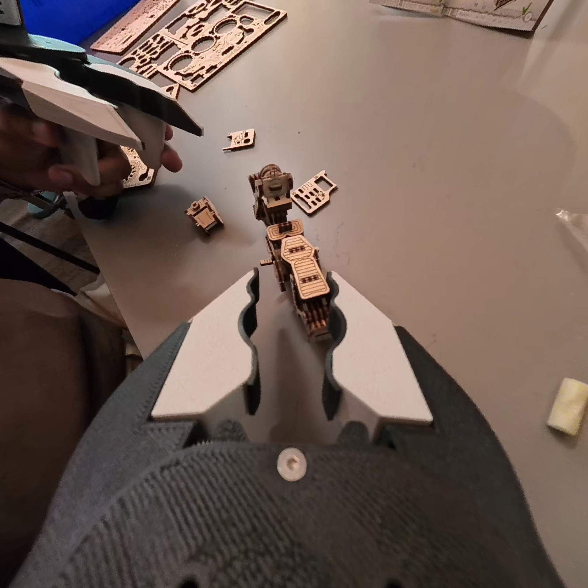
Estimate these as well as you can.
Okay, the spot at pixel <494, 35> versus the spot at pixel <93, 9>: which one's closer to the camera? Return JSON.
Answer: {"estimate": "spot at pixel <494, 35>"}
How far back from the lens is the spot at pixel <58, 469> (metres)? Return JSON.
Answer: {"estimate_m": 0.159}
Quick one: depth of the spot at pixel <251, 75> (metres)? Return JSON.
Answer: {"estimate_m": 0.291}
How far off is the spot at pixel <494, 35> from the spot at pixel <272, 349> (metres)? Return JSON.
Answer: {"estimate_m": 0.351}
